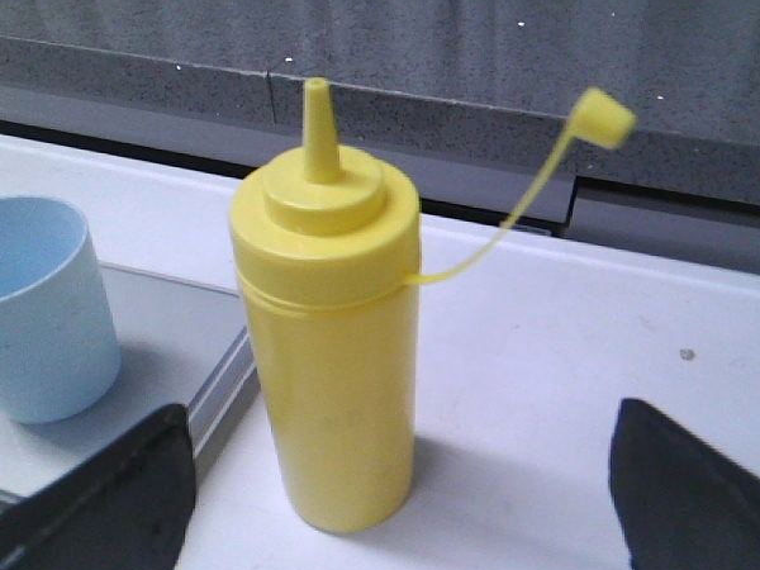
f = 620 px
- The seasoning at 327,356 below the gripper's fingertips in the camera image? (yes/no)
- No.
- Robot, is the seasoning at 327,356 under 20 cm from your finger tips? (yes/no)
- Yes.
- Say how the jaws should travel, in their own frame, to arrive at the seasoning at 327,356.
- 2.7 cm left, 2.1 cm down and 7.7 cm forward.
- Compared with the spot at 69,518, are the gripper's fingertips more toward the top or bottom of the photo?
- Top.
